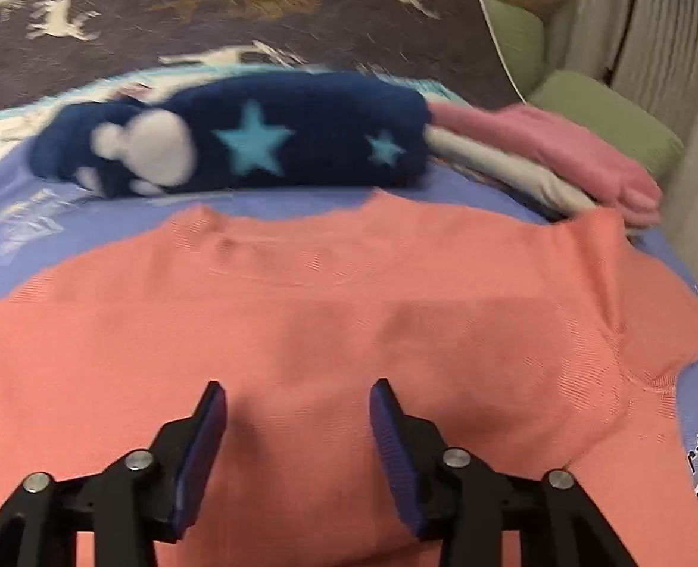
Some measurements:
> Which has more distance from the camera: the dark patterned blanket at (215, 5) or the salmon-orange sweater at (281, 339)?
Of the salmon-orange sweater at (281, 339) and the dark patterned blanket at (215, 5), the one sitting further away is the dark patterned blanket.
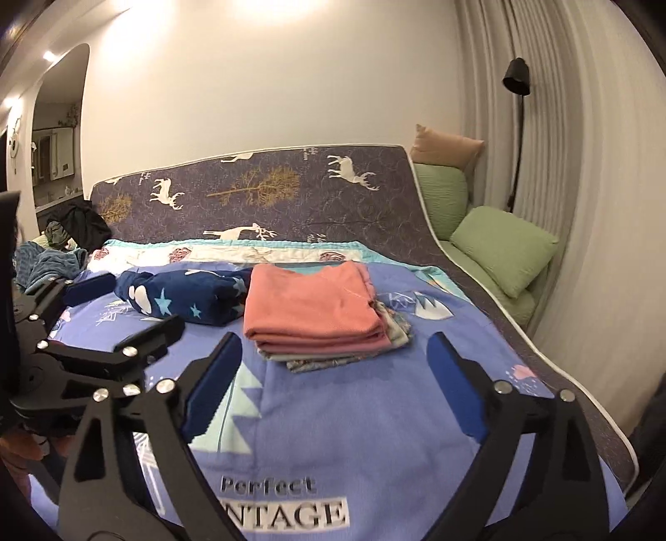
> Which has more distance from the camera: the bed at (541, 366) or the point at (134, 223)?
Of the point at (134, 223) and the bed at (541, 366), the one sitting further away is the point at (134, 223).
